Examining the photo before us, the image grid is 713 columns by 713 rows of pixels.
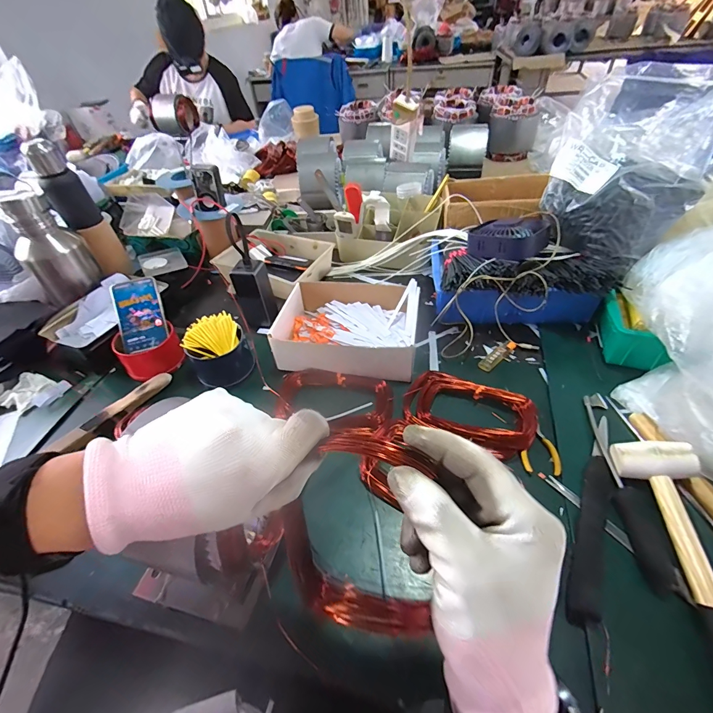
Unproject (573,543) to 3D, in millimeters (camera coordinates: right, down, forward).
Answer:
(249, 215, 409)

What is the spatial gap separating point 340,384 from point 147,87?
2003mm

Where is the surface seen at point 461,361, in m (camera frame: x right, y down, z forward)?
(0.185, 0.009, 0.630)

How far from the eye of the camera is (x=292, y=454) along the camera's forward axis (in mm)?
208

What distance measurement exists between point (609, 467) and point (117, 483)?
0.53 metres

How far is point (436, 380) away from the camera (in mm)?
572

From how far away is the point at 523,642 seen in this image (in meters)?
0.17

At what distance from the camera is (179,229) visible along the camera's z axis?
921 millimetres

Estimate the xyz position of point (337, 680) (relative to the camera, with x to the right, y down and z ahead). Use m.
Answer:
(-0.020, 0.347, 0.381)

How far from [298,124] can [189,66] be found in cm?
51.7

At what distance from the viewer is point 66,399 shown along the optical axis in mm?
634

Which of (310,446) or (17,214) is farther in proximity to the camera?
(17,214)

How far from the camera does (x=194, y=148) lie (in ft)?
4.59

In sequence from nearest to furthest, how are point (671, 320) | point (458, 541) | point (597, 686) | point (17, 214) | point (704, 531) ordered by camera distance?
point (458, 541) < point (597, 686) < point (704, 531) < point (671, 320) < point (17, 214)

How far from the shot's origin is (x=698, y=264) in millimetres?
456

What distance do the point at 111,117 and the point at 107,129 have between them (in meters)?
0.08

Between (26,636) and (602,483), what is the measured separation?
5.197 ft

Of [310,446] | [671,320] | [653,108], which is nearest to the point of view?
[310,446]

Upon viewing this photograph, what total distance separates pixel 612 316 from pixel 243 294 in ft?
2.12

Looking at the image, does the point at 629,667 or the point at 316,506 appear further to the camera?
the point at 316,506

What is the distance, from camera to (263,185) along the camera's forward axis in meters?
1.17

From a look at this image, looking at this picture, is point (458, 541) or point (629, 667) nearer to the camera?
point (458, 541)

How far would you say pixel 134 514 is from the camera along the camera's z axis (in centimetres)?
19.8
